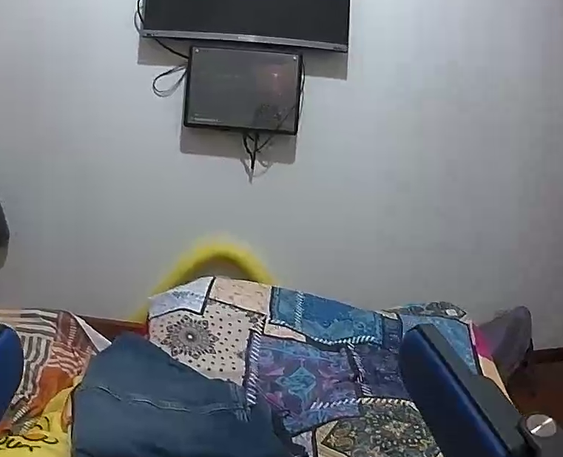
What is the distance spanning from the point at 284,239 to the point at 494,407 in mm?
1621

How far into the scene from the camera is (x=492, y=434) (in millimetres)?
85

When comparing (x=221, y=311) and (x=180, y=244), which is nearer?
(x=221, y=311)

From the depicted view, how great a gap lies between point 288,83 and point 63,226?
3.276 feet

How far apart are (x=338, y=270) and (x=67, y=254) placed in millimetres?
1055

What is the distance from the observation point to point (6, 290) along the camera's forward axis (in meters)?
1.62

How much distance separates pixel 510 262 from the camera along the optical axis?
1852mm

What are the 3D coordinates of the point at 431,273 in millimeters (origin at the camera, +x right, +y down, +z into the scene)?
(624, 187, 1812)

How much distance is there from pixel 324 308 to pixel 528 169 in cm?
132.2

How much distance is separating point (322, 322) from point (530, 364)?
1.27m

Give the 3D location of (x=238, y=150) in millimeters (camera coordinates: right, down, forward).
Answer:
(-153, -281, 1625)

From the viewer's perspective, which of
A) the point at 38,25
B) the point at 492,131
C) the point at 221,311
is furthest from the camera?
the point at 492,131

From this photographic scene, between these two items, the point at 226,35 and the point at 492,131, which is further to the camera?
the point at 492,131

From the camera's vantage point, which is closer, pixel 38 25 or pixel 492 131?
pixel 38 25

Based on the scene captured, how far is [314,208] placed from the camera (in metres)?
1.70

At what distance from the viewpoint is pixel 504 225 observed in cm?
181.1

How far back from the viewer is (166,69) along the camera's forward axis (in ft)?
5.05

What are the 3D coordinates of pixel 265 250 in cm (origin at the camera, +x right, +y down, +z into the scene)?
(-6.0, 8.2, 171.2)

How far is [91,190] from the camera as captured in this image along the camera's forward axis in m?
1.59

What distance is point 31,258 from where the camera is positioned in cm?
161.1

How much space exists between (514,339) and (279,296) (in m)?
1.11

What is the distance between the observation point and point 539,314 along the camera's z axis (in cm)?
193.5

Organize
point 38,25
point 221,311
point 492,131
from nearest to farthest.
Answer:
point 221,311
point 38,25
point 492,131
